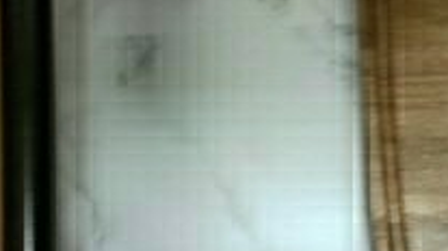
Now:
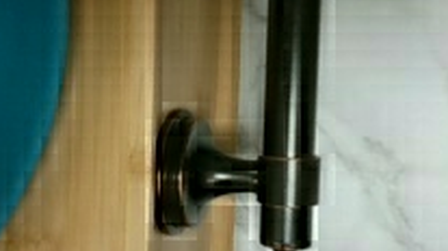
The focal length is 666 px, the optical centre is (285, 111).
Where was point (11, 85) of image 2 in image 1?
out of view
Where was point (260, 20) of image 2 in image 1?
hidden
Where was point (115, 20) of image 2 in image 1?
out of view
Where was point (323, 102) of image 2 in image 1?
[112, 237]
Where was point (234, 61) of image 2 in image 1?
hidden
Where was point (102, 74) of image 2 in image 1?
out of view
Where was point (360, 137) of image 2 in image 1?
out of view
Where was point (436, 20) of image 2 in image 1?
[211, 147]
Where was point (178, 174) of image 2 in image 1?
out of view
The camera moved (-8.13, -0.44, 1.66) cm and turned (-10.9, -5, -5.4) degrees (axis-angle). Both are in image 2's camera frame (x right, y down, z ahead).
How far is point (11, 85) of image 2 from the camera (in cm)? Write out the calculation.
Match in image 1: out of view, so can't triangulate
Depth by eye: about 21.8 cm
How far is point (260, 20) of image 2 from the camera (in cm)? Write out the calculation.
Match in image 1: hidden, so can't triangulate
Depth by eye: about 34.8 cm
